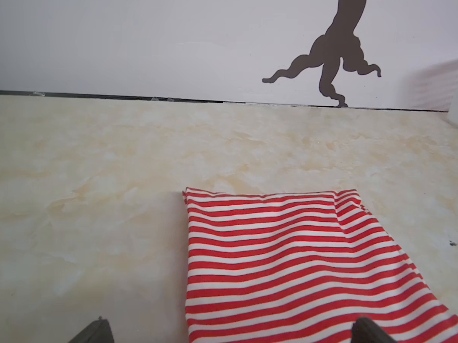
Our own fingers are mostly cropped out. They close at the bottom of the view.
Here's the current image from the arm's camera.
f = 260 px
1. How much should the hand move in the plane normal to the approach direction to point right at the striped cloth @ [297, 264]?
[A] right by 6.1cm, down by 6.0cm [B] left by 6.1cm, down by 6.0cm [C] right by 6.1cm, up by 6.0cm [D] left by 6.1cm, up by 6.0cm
[A] right by 6.1cm, down by 6.0cm
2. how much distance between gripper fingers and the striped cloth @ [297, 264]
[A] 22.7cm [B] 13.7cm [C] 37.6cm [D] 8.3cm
[B] 13.7cm
